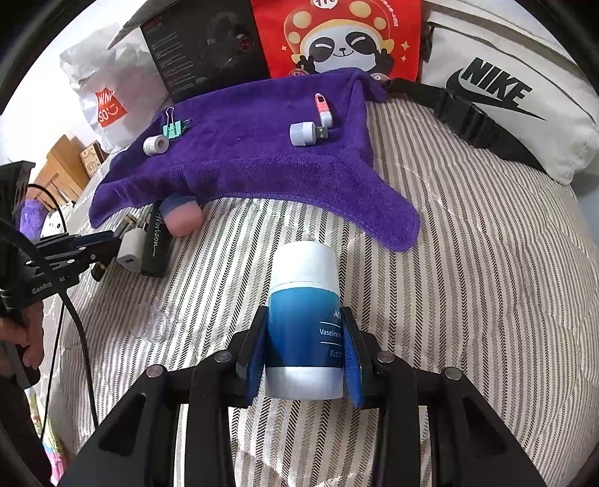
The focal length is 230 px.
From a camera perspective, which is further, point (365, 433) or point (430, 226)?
point (430, 226)

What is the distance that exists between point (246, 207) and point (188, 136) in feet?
0.65

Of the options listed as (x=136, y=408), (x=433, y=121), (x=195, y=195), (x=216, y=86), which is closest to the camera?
(x=136, y=408)

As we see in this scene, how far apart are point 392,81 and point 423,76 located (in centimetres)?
5.6

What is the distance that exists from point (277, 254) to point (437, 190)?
0.14m

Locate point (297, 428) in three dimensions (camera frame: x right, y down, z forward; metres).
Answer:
(-0.003, 0.093, 0.098)

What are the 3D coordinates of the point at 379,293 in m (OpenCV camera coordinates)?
(0.045, 0.023, 0.130)

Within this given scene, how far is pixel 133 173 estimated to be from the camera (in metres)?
0.25

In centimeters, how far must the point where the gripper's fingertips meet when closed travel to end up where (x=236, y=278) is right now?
5.6

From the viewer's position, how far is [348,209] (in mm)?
151

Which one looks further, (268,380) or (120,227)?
(120,227)

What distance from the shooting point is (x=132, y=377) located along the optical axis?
12.1cm

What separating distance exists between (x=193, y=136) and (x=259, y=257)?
23.6 cm

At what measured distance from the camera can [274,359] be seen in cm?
8.9

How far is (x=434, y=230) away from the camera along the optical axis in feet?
0.47

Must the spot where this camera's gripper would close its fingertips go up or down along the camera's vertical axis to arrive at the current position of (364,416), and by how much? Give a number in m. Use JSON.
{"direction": "down", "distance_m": 0.049}

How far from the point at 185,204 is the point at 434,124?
0.28 m

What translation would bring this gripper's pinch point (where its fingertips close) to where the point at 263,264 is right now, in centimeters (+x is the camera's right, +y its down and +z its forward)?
(-2.9, -3.0, 2.4)

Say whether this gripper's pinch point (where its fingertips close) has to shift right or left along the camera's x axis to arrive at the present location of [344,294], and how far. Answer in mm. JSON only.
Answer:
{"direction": "right", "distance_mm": 23}

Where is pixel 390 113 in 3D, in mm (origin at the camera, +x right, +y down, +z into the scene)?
(106, -174, 231)

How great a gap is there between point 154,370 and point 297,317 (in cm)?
6.1

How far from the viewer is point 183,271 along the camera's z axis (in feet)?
0.53

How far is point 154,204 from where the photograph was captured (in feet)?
0.60

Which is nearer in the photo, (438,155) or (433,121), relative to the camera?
(438,155)

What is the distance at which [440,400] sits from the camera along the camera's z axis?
0.180 feet

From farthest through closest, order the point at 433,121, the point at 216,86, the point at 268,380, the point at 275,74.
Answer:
the point at 216,86 > the point at 275,74 > the point at 433,121 > the point at 268,380

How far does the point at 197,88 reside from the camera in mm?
304
